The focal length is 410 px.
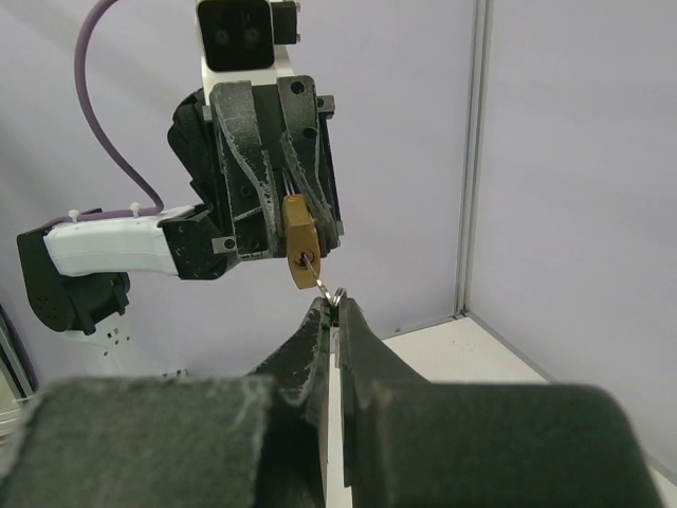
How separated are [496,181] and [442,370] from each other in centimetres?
43.5

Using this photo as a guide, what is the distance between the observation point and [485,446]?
0.103 feet

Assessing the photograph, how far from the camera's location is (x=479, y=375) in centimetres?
86.8

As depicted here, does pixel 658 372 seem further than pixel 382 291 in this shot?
No

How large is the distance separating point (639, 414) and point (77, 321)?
85.9cm

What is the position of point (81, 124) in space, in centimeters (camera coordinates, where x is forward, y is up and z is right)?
(68.9, 22.4, -43.7)

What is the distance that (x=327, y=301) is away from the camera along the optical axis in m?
0.14

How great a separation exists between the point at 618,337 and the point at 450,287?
453mm

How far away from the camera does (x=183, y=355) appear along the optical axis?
92.4cm

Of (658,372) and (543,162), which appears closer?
(658,372)

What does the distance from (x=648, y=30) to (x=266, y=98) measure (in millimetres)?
621

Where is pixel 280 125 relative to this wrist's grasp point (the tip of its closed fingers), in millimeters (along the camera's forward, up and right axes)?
(82, 92, -32)

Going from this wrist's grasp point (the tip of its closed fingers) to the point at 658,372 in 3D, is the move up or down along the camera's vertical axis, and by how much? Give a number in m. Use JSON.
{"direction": "down", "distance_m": 0.165}

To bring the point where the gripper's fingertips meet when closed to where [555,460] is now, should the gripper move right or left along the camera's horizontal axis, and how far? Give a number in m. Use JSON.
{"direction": "right", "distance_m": 0.018}

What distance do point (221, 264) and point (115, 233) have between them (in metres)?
0.13

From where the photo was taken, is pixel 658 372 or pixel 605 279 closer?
pixel 658 372

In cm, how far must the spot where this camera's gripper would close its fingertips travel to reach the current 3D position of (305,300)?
83.5

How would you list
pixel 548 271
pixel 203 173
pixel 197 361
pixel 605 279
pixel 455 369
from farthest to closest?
pixel 197 361 → pixel 455 369 → pixel 548 271 → pixel 605 279 → pixel 203 173

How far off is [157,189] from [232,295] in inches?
10.77

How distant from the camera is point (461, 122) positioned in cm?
93.0

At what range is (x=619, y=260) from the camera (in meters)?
0.68

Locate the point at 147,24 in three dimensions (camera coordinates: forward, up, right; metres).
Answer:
(0.665, 0.379, -0.315)

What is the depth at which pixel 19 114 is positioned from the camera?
0.66 metres

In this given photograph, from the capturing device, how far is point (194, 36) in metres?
0.69

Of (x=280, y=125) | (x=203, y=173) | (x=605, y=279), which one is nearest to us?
(x=280, y=125)

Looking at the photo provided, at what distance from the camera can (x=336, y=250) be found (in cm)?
95.2

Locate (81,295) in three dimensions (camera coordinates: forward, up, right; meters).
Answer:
(0.464, -0.044, -0.294)
